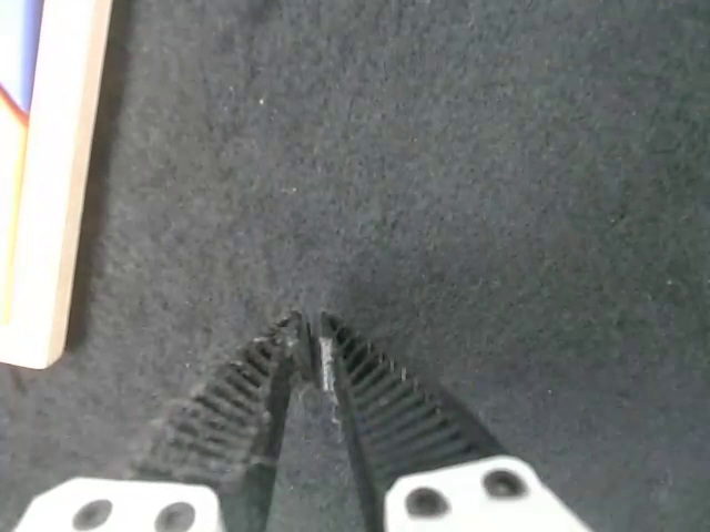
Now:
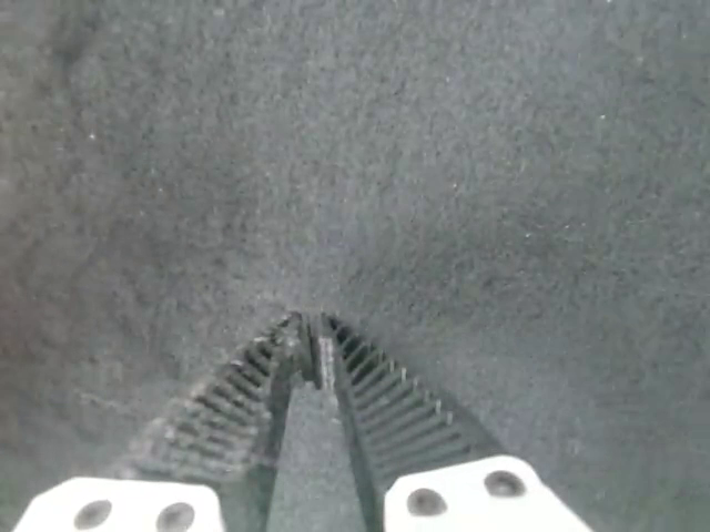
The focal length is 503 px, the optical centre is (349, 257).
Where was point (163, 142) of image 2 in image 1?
[333, 122]
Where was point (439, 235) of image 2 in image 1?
[586, 267]
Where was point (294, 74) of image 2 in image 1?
[483, 78]
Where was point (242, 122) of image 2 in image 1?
[418, 117]
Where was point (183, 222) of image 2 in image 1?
[333, 207]
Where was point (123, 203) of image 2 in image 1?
[277, 177]
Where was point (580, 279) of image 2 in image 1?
[708, 334]
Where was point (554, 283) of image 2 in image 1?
[683, 333]
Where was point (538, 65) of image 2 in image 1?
out of view
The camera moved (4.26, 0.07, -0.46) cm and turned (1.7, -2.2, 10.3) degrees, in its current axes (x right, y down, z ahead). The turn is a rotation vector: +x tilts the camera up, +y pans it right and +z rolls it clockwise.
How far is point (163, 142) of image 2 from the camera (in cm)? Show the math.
Same point in image 1: (333, 122)
Lens distortion: small
Without the rotation = (333, 122) rotated by (-1.7, 2.2, -10.3) degrees = (330, 141)
Disparity in x = 330 − 163 = 167 px
Pixels from centre = 330 − 349 = -19 px
Depth = (focal length × move right − pixels from centre × move ahead) / disparity = (503 × 4.26 − (-19) × (-0.46)) / 167 = (2142.78 − 8.74) / 167 = 2134.04 / 167 = 12.8 cm
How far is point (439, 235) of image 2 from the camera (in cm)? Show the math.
Same point in image 1: (586, 267)
Lens distortion: small
Without the rotation = (586, 267) rotated by (-1.7, 2.2, -10.3) degrees = (609, 237)
Disparity in x = 609 − 439 = 170 px
Pixels from centre = 609 − 349 = 260 px
Depth = (focal length × move right − pixels from centre × move ahead) / disparity = (503 × 4.26 − 260 × (-0.46)) / 170 = (2142.78 − (-119.6)) / 170 = 2262.38 / 170 = 13.3 cm
